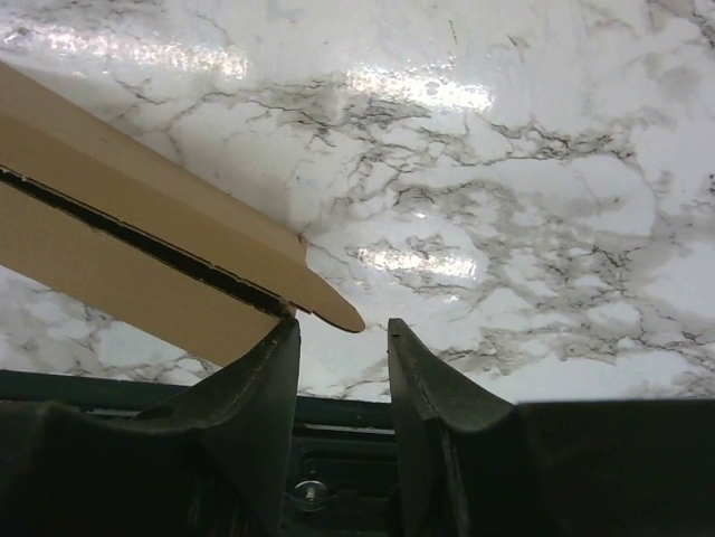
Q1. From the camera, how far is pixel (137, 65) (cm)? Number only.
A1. 24.8

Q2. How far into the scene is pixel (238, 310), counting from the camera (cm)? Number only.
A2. 15.4

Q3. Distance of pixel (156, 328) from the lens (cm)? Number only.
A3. 15.6

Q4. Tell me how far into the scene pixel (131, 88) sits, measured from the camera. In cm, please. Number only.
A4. 25.1

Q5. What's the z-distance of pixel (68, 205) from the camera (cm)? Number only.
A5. 14.3

